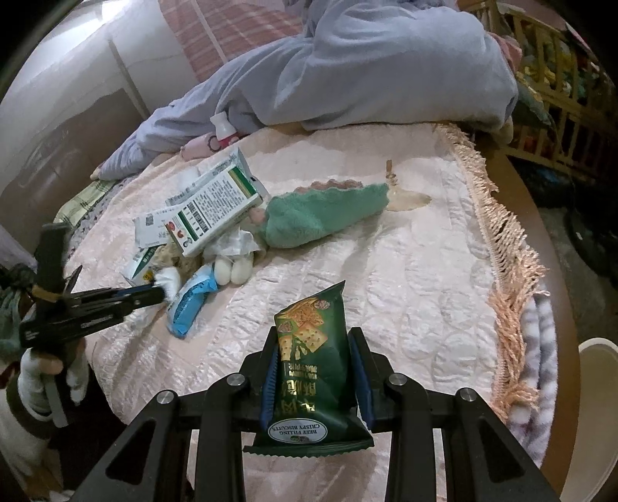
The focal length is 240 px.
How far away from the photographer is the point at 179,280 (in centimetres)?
23.7

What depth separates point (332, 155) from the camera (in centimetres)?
31.6

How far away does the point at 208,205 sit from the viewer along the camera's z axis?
22.4 centimetres

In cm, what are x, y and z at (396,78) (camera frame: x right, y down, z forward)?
(10.2, -23.2, 19.8)

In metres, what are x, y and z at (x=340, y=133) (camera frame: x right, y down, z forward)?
(0.046, -0.215, 0.317)

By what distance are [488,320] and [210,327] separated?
22.8cm

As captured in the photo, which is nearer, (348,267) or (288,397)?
(288,397)

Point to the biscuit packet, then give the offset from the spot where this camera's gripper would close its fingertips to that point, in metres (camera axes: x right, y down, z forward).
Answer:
(309, 358), offset (-0.002, -0.002, -0.036)

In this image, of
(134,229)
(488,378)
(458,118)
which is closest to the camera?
(488,378)

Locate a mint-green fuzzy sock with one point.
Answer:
(328,216)

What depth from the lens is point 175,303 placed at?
210mm

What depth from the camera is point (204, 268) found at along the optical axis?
23.4 cm

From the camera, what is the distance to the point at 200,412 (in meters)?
0.062

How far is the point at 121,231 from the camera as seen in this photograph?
0.449m

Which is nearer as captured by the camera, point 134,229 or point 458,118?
point 458,118

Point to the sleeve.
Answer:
(386, 69)

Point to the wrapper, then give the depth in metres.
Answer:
(193,304), 0.215 metres

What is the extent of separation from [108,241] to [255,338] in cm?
57.0

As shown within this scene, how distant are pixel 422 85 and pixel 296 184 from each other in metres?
0.217

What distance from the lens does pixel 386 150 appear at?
0.896 feet

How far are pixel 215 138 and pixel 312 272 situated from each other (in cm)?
50.1
